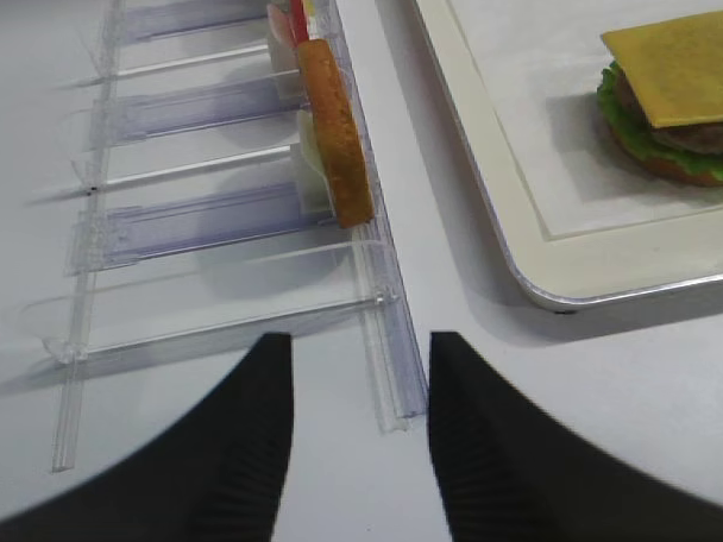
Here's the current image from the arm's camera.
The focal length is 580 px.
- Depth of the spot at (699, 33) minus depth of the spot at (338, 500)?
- 6.2 cm.
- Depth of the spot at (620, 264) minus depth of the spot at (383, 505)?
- 4.8 cm.
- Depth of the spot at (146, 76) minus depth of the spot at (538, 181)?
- 8.3 cm.
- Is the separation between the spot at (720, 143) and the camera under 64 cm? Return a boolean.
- True
